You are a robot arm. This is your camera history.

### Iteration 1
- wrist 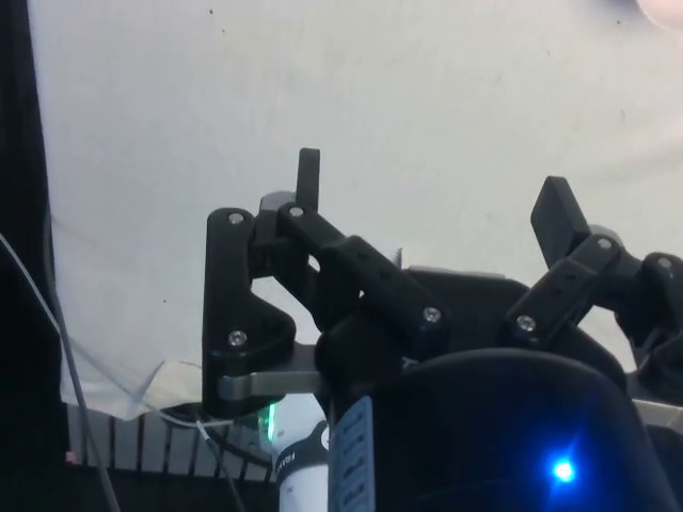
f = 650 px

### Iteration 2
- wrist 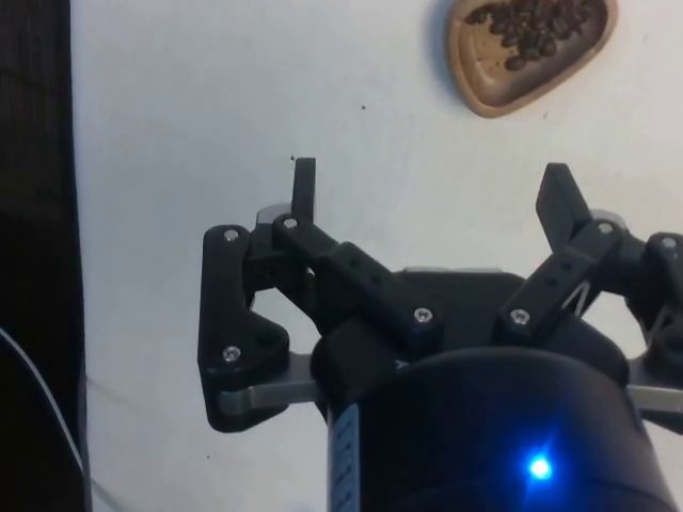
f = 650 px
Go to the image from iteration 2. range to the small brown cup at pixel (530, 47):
39 centimetres

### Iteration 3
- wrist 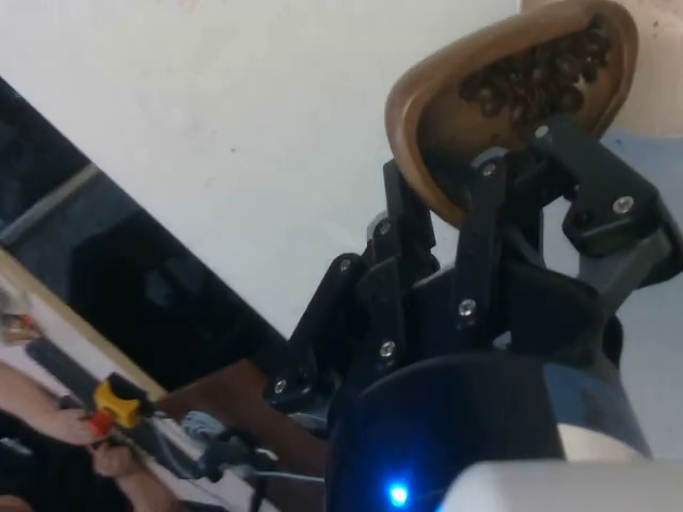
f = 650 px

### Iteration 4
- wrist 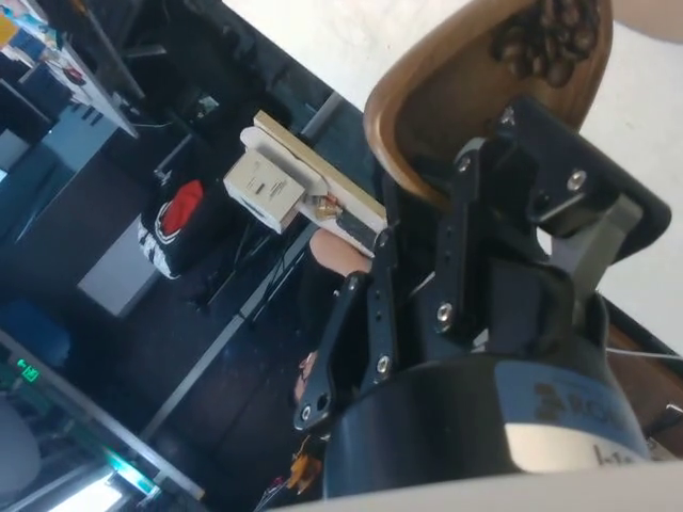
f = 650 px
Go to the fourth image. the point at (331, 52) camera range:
66 centimetres
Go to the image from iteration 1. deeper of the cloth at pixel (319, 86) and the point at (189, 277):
the point at (189, 277)
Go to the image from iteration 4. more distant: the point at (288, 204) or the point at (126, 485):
the point at (126, 485)
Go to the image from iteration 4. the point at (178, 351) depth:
470 centimetres
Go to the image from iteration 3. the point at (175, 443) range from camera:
133 centimetres
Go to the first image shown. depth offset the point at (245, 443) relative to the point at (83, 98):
38 centimetres
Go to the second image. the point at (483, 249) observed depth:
48 centimetres
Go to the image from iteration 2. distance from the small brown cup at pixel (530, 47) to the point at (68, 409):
54 centimetres
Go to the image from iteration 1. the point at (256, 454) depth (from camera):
100 centimetres
